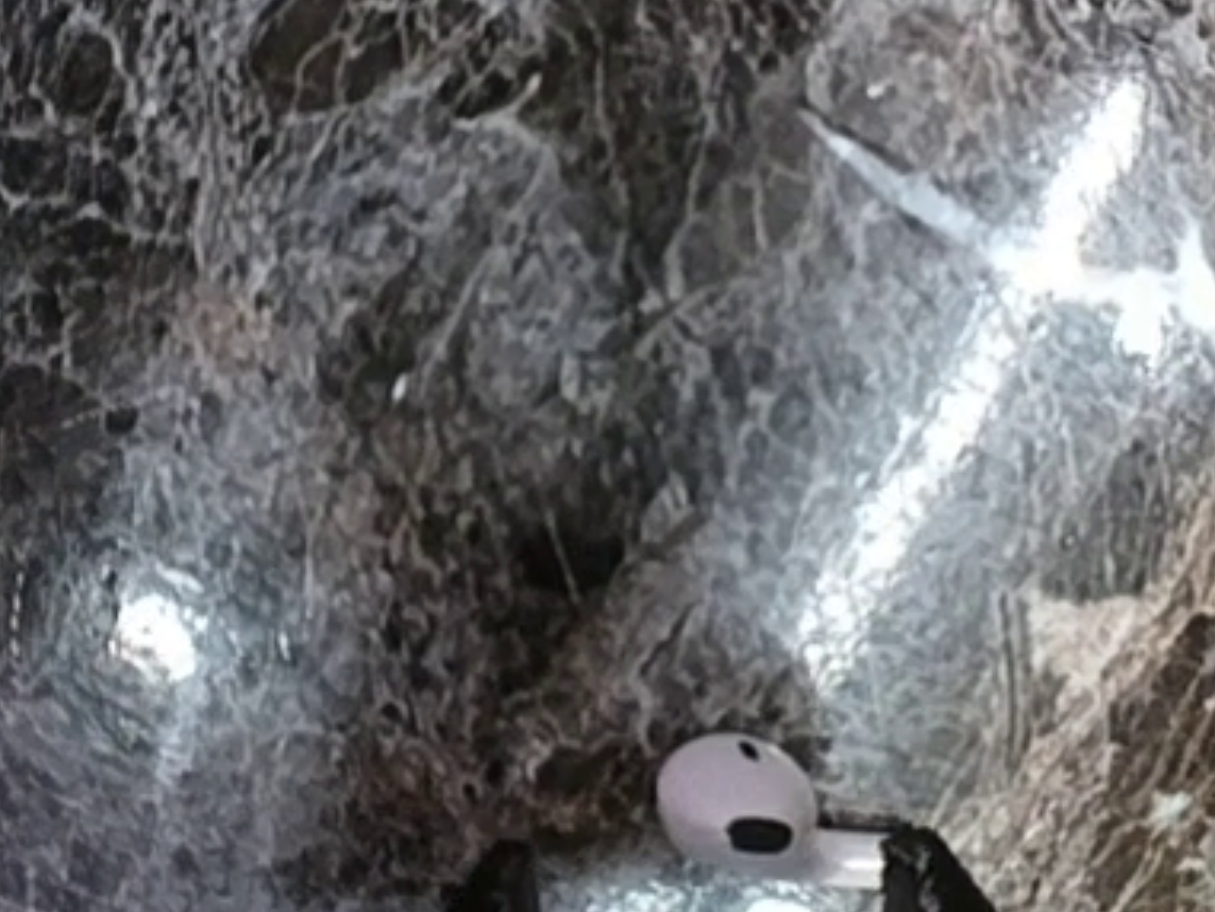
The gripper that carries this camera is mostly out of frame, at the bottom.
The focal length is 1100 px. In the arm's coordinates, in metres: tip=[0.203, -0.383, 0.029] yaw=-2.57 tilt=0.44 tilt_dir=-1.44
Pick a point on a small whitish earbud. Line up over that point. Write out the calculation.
Small whitish earbud: pixel (735, 795)
Going straight down, the gripper lands at: (706, 857)
Gap right in the picture ≈ 0.003 m
Gap up in the picture ≈ 0.006 m
Picture right, in the arm's axes = (cos(yaw), sin(yaw)) = (cos(-2.57), sin(-2.57)) = (-0.841, -0.541)
Picture up, in the arm's axes = (-sin(yaw), cos(yaw)) = (0.541, -0.841)
Move = gap right × picture right + gap up × picture up = 0.003 × (-0.841, -0.541) + 0.006 × (0.541, -0.841) = (0.001, -0.007) m
New position = tip + move = (0.203, -0.383) + (0.001, -0.007) = (0.204, -0.390) m
Length of the move = √(0.001² + (-0.007)²) = 0.007 m
Lined up to begin with (within 0.02 m)? 0.007 < 0.02, so yes
